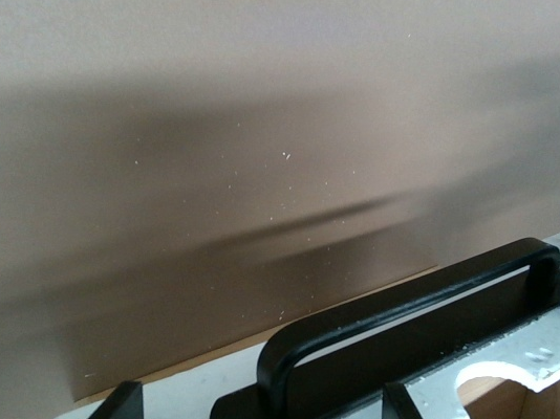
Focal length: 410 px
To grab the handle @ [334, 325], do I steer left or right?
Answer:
right
